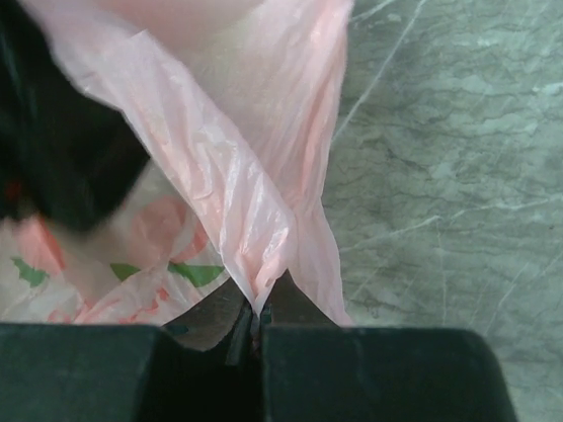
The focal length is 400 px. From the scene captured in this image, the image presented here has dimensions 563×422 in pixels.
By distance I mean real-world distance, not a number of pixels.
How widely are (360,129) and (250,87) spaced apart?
0.078 m

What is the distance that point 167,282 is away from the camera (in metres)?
0.244

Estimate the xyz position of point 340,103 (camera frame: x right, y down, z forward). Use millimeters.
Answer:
(40, -72, 268)

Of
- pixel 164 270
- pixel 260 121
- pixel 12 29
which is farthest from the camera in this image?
pixel 164 270

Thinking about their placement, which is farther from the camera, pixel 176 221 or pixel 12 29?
pixel 176 221

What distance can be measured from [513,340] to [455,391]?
0.795 ft

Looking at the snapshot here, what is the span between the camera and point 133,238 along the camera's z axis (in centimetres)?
24.9

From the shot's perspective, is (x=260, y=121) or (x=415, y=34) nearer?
(x=260, y=121)

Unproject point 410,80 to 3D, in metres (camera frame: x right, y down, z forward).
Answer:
(0.083, -0.084, 0.256)

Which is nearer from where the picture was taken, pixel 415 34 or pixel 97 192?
pixel 97 192

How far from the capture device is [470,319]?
23.8 centimetres

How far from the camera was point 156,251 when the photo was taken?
0.248m

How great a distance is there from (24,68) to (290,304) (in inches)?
4.56

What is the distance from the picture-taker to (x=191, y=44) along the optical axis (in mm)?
251

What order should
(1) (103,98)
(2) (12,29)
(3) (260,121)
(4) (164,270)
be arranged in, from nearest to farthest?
(2) (12,29) < (1) (103,98) < (3) (260,121) < (4) (164,270)

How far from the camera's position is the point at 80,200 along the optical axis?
151mm

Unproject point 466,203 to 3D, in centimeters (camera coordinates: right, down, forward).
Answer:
(11.3, -0.4, 24.2)

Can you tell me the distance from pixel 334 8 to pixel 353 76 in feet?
0.175

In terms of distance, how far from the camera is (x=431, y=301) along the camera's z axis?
0.804 ft

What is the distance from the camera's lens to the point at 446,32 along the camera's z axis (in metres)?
0.251

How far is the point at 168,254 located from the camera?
246mm

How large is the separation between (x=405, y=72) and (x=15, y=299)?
0.298 metres

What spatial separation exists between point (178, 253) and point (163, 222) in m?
0.022
